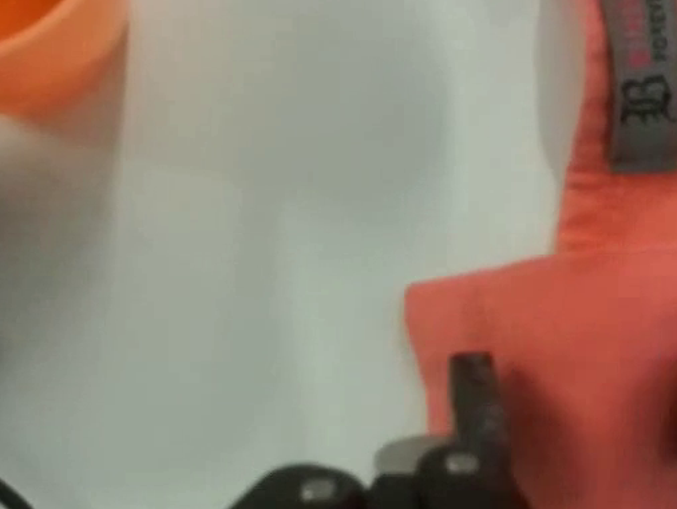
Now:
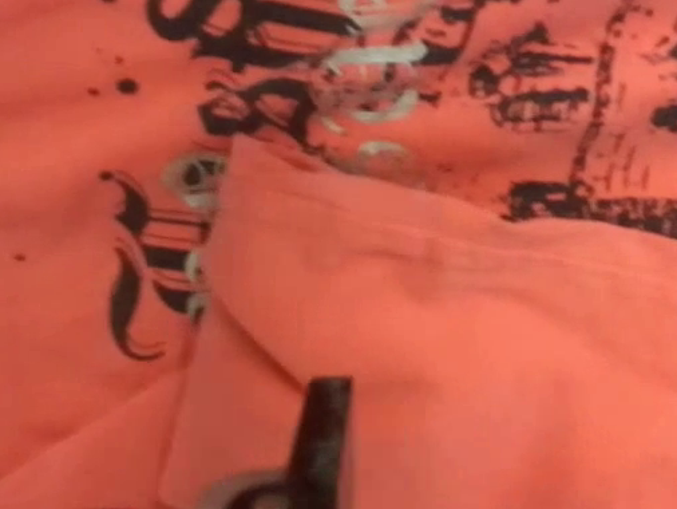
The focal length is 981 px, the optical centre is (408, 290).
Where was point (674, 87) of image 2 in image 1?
out of view
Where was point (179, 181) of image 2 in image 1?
out of view
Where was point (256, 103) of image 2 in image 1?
out of view
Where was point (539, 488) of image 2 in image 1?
out of view
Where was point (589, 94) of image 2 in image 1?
out of view
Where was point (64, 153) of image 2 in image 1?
out of view
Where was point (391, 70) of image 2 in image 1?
out of view
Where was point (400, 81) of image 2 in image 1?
out of view
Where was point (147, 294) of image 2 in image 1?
out of view
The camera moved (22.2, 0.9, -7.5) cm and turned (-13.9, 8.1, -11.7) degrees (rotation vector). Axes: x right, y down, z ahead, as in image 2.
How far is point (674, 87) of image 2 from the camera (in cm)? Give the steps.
Match in image 1: out of view, so can't triangulate
Estimated depth ≈ 24.7 cm
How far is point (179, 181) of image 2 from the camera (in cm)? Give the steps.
Match in image 1: out of view, so can't triangulate
Estimated depth ≈ 25.8 cm
